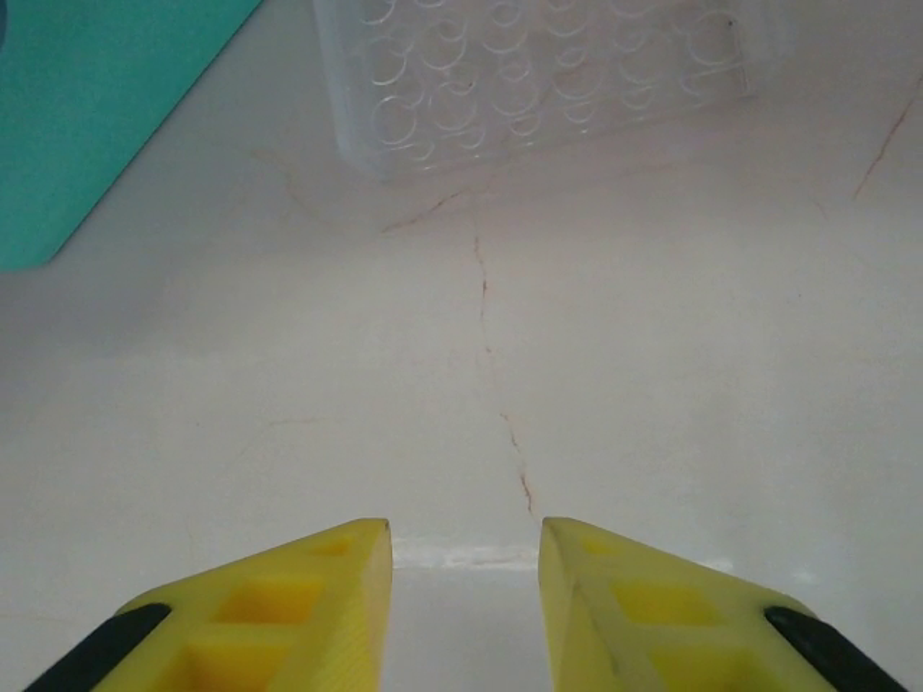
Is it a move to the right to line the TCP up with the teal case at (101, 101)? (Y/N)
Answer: N
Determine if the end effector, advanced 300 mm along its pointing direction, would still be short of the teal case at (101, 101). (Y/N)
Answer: N
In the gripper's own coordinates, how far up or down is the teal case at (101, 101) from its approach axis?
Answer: 60 mm up
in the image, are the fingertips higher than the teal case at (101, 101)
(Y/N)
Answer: N
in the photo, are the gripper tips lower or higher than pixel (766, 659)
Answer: higher
